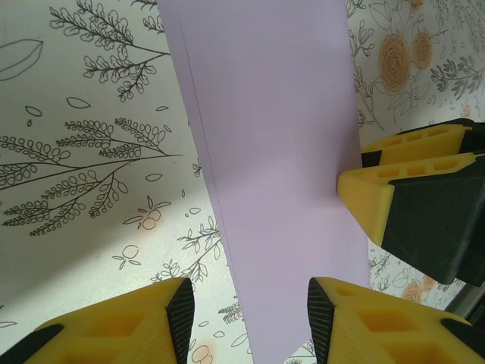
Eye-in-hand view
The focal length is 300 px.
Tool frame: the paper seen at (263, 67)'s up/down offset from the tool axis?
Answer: Around 6 centimeters up, I think.
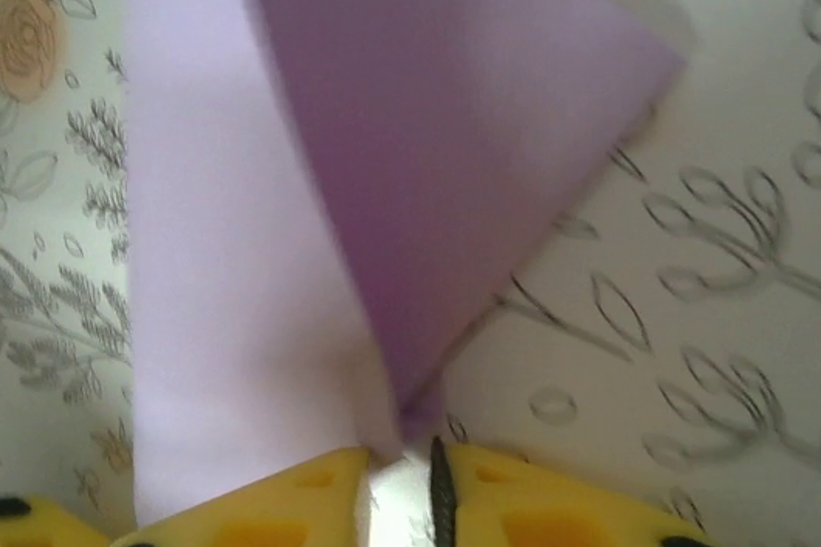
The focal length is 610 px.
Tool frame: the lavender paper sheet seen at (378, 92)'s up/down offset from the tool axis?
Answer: Around 5 centimeters up, I think.
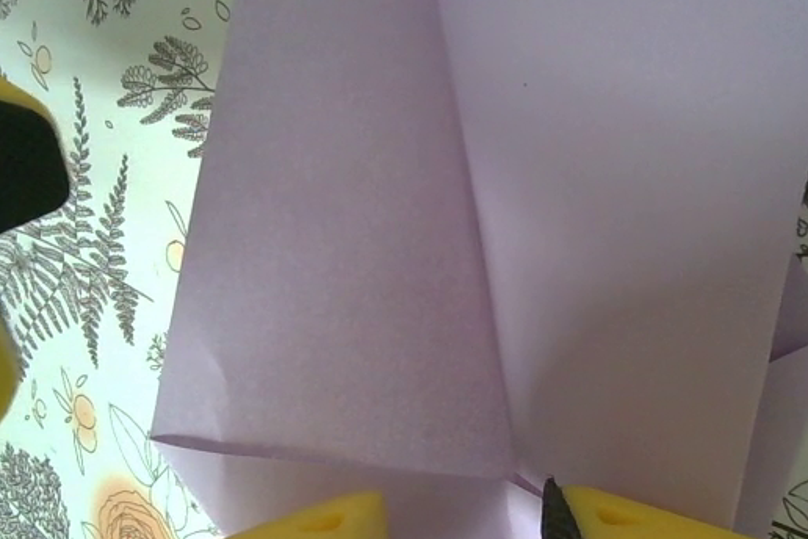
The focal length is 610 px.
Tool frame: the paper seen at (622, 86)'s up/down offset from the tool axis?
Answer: Around 6 centimeters up, I think.
